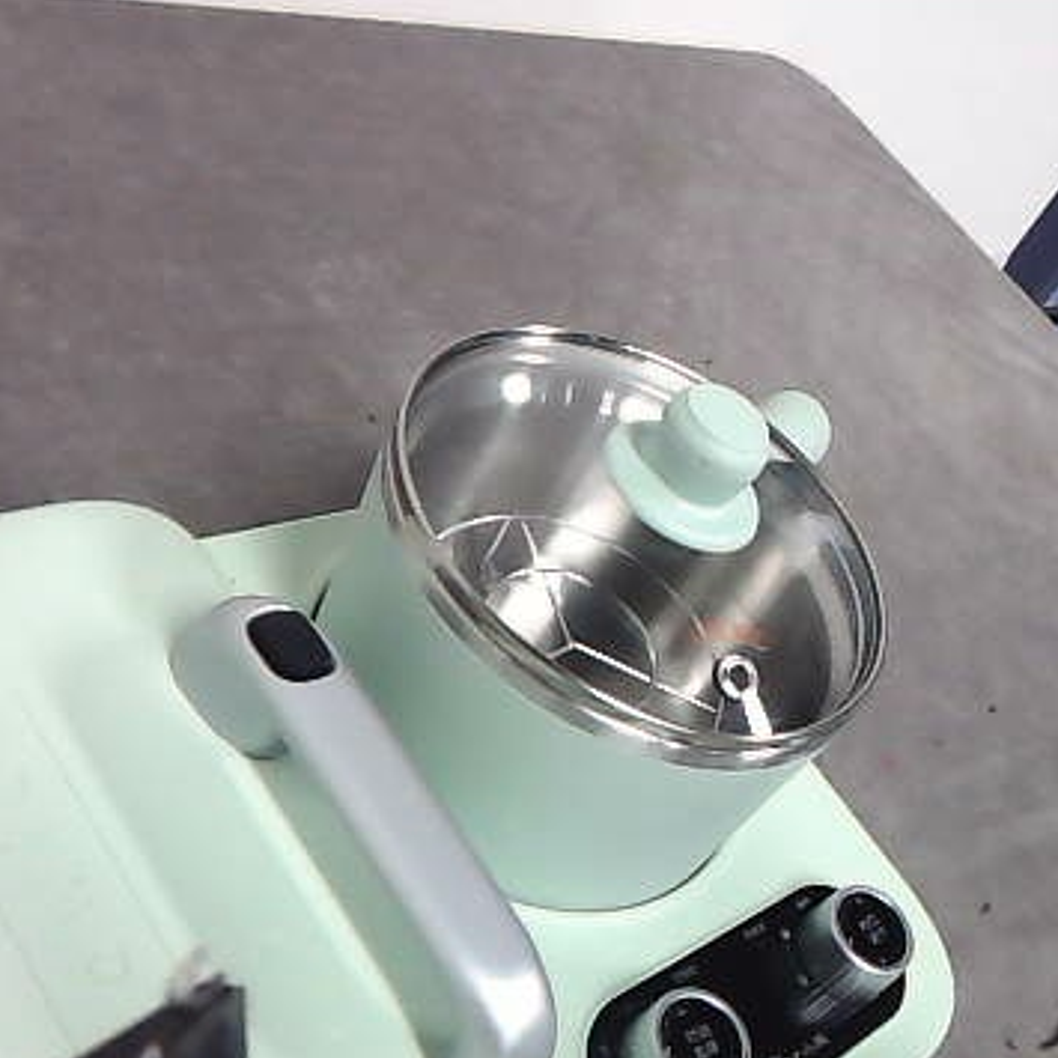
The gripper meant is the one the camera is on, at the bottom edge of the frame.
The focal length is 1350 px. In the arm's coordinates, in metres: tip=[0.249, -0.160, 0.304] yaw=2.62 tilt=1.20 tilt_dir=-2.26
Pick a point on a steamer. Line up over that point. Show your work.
Steamer: pixel (552, 809)
Where the gripper would land: below the image
Gap right in the image ≈ 0.039 m
Gap up in the image ≈ 0.173 m
Image right, in the arm's axes = (cos(yaw), sin(yaw)) = (cos(2.62), sin(2.62)) = (-0.867, 0.498)
Image up, in the arm's axes = (-sin(yaw), cos(yaw)) = (-0.498, -0.867)
Move = gap right × image right + gap up × image up = 0.039 × (-0.867, 0.498) + 0.173 × (-0.498, -0.867) = (-0.120, -0.131) m
Target = tip + move = (0.249, -0.160) + (-0.120, -0.131) = (0.129, -0.291) m
Length of the move = √((-0.120)² + (-0.131)²) = 0.178 m
Lined up already (within 0.02 m)? 0.178 ≥ 0.02, so no
